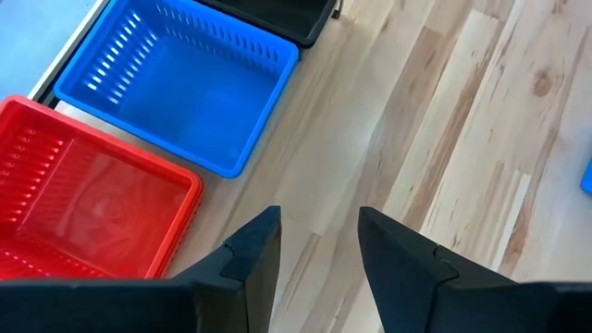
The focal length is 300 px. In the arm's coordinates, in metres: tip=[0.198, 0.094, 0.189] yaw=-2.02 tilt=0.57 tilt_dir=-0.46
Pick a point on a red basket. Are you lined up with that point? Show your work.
Red basket: at (99, 202)
Going straight down, the gripper lands at: (307, 231)
Gap right in the picture ≈ -0.200 m
Gap up in the picture ≈ 0.028 m
Picture right, in the arm's axes = (cos(yaw), sin(yaw)) = (cos(-2.02), sin(-2.02)) = (-0.434, -0.901)
Picture up, in the arm's axes = (-sin(yaw), cos(yaw)) = (0.901, -0.434)
Move = gap right · picture right + gap up · picture up = -0.200 · (-0.434, -0.901) + 0.028 · (0.901, -0.434) = (0.112, 0.168) m
New position = tip + move = (0.198, 0.094) + (0.112, 0.168) = (0.310, 0.262) m
Distance to move = √(0.112² + 0.168²) = 0.202 m
Lined up (within 0.02 m)? 0.202 ≥ 0.02, so no
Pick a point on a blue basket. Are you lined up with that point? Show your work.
Blue basket: at (178, 72)
Going straight down, the gripper lands at: (307, 231)
Gap right in the picture ≈ -0.128 m
Gap up in the picture ≈ 0.152 m
Picture right, in the arm's axes = (cos(yaw), sin(yaw)) = (cos(-2.02), sin(-2.02)) = (-0.434, -0.901)
Picture up, in the arm's axes = (-sin(yaw), cos(yaw)) = (0.901, -0.434)
Move = gap right · picture right + gap up · picture up = -0.128 · (-0.434, -0.901) + 0.152 · (0.901, -0.434) = (0.193, 0.049) m
New position = tip + move = (0.198, 0.094) + (0.193, 0.049) = (0.391, 0.143) m
Distance to move = √(0.193² + 0.049²) = 0.199 m
Lined up (within 0.02 m)? 0.199 ≥ 0.02, so no
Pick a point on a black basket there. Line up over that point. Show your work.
Black basket there: at (292, 18)
Going straight down, the gripper lands at: (307, 231)
Gap right in the picture ≈ -0.015 m
Gap up in the picture ≈ 0.230 m
Picture right, in the arm's axes = (cos(yaw), sin(yaw)) = (cos(-2.02), sin(-2.02)) = (-0.434, -0.901)
Picture up, in the arm's axes = (-sin(yaw), cos(yaw)) = (0.901, -0.434)
Move = gap right · picture right + gap up · picture up = -0.015 · (-0.434, -0.901) + 0.230 · (0.901, -0.434) = (0.214, -0.086) m
New position = tip + move = (0.198, 0.094) + (0.214, -0.086) = (0.412, 0.008) m
Distance to move = √(0.214² + (-0.086)²) = 0.231 m
Already lined up (within 0.02 m)? 0.231 ≥ 0.02, so no
